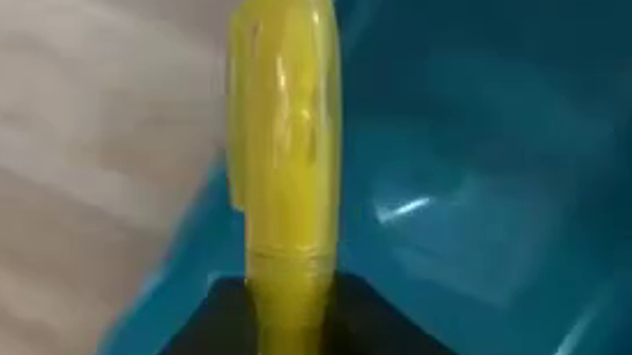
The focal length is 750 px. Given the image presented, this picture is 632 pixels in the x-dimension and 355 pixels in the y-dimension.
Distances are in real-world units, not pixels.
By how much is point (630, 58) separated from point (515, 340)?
88mm

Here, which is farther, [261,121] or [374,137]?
[374,137]

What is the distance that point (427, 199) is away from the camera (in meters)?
0.23

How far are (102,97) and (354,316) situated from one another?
15.0 cm

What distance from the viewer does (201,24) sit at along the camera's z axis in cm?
21.6

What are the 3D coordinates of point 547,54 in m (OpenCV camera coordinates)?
(0.065, -0.035, 0.222)

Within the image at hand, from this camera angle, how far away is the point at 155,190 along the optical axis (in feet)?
0.73

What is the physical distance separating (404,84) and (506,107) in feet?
0.10

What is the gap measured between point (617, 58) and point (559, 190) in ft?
0.13

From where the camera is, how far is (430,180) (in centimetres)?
22.6

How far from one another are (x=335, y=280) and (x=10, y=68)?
153 mm

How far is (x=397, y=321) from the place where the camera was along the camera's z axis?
3.58 inches

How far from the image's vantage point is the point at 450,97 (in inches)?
8.73

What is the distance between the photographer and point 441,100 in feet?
0.73

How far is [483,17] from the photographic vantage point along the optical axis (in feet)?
0.72

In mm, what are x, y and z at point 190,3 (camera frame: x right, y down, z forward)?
(-37, -51, 215)

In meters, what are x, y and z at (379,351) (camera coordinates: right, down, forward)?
(0.006, 0.018, 0.081)

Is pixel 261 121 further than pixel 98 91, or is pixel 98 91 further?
pixel 98 91

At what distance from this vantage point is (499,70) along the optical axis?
222mm

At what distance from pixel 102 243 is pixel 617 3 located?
0.539 feet
